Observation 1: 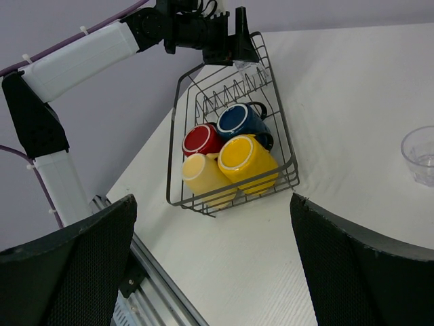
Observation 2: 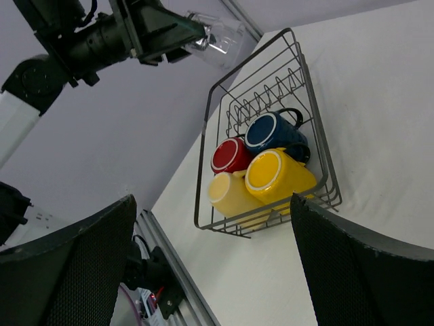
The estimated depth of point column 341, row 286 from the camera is 89 mm.
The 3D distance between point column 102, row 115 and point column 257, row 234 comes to 565 mm.
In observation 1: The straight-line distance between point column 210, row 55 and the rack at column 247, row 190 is 299 mm.
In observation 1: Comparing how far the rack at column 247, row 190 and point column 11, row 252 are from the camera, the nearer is point column 11, row 252.
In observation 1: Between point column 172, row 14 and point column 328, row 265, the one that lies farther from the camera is point column 172, row 14.
